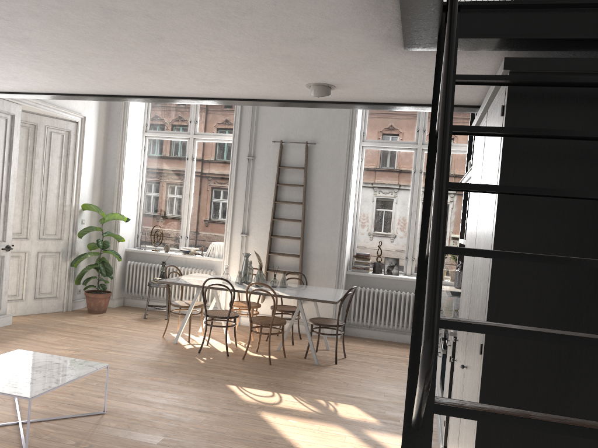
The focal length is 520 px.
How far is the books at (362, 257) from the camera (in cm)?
772.0
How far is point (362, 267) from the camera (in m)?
7.699
